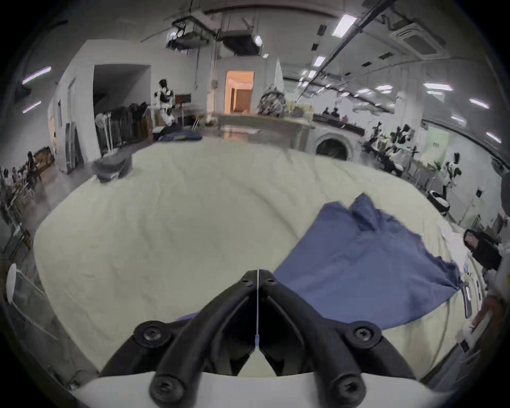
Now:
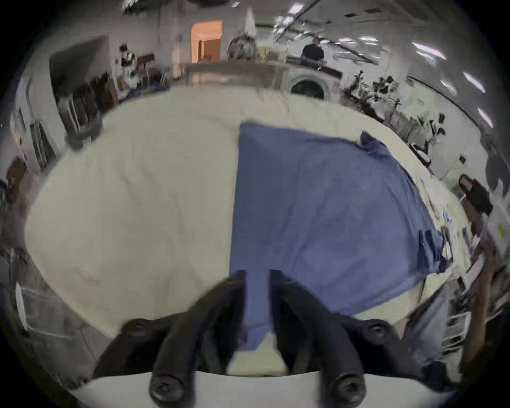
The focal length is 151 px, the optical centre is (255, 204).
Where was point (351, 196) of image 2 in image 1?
[372, 279]
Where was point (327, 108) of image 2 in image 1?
[352, 171]
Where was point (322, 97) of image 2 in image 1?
[345, 155]
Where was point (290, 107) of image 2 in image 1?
[317, 173]
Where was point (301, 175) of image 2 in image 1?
[325, 259]
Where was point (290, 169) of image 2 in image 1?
[314, 253]
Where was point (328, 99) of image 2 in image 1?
[351, 157]
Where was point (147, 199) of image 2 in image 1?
[165, 268]
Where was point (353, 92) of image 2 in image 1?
[372, 145]
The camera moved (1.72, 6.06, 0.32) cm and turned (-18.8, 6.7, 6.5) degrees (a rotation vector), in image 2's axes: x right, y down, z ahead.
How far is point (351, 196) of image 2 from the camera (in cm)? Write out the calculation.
Same point in image 1: (372, 279)
Lens distortion: too large to triangulate
Depth by eye: about 28.8 cm
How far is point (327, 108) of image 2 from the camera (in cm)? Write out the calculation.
Same point in image 1: (352, 171)
Lens distortion: too large to triangulate
Depth by eye: about 64.5 cm
